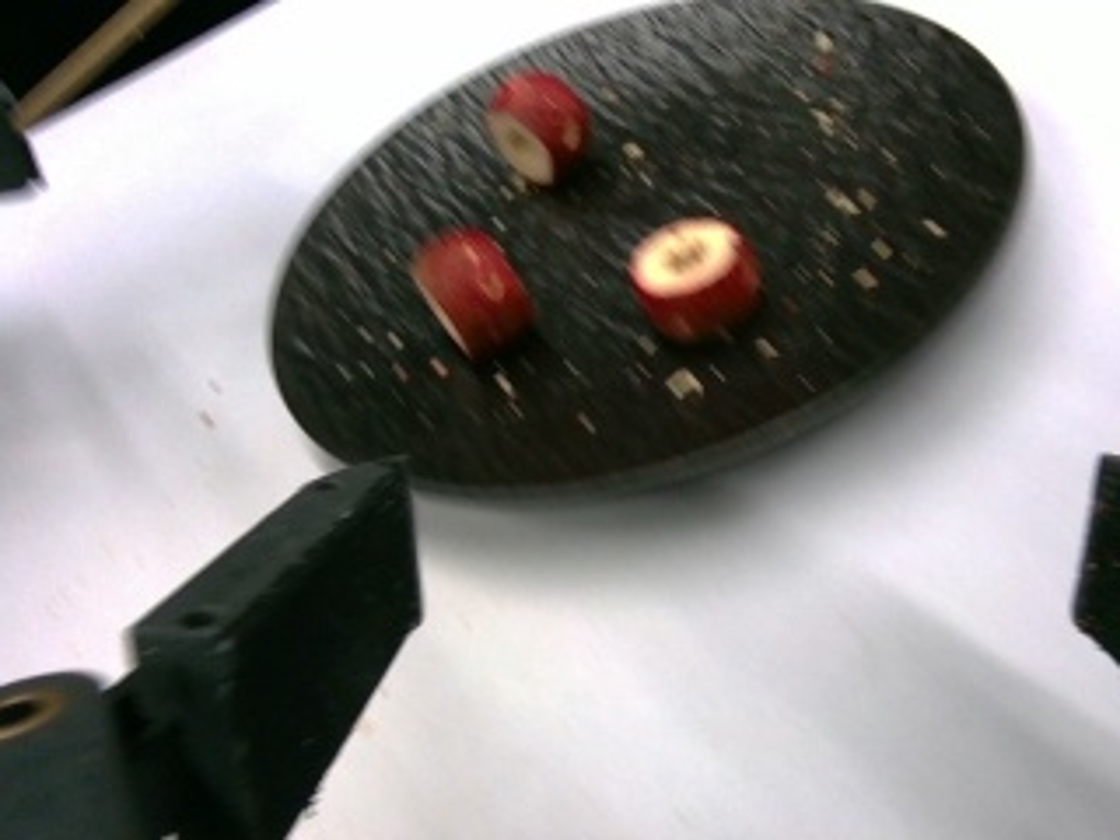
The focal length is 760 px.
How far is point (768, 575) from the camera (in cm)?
15.3
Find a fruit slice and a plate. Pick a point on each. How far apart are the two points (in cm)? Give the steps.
Fruit slice: pixel (698, 271), depth ≈ 16.9 cm
Plate: pixel (810, 120), depth ≈ 22.3 cm
Difference across the image ≈ 6.5 cm
Depth difference = 22.3 − 16.9 = 5.4 cm
Straight-line distance = √(difference across the image² + depth difference²) = √(6.5² + 5.4²) = 8.5 cm
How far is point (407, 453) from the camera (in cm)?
17.1
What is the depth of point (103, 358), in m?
0.271
